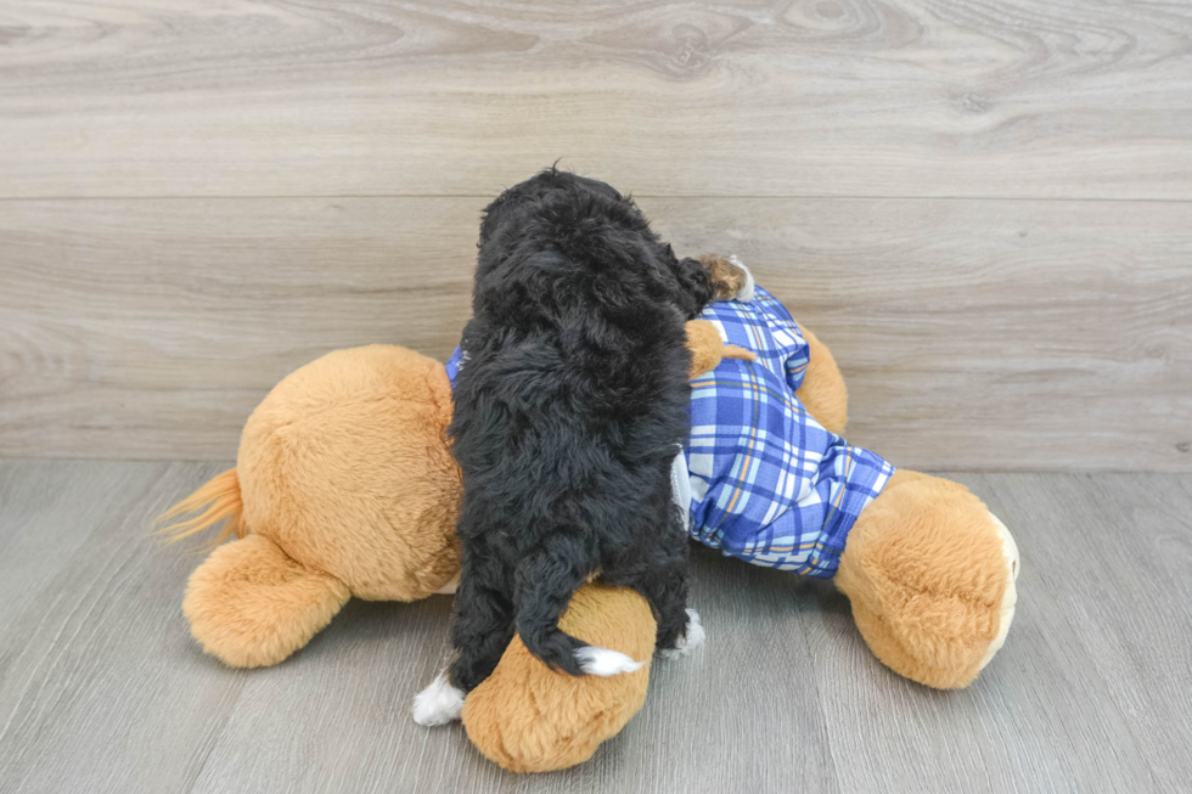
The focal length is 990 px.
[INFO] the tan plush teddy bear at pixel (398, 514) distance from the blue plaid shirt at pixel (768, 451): 0.219 m
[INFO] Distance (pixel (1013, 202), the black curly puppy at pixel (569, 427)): 0.393 m
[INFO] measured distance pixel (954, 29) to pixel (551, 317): 0.355 m
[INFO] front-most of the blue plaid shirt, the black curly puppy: The black curly puppy
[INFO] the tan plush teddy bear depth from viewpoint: 0.576 m
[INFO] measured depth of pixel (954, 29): 0.646 m
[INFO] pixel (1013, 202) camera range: 0.691 m
